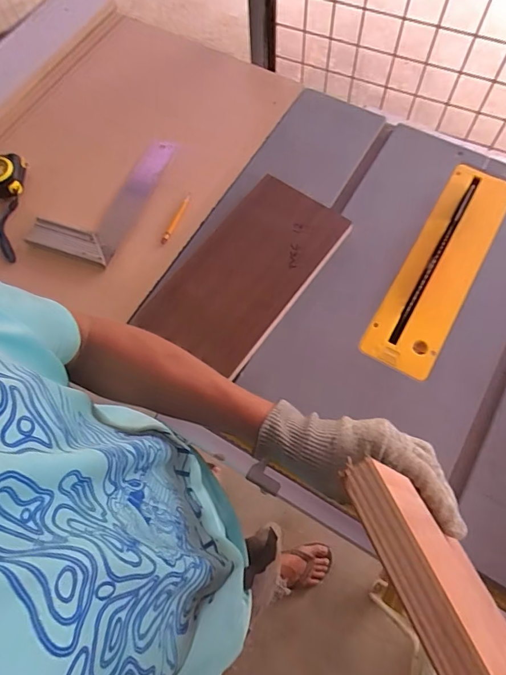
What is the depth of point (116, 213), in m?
0.671
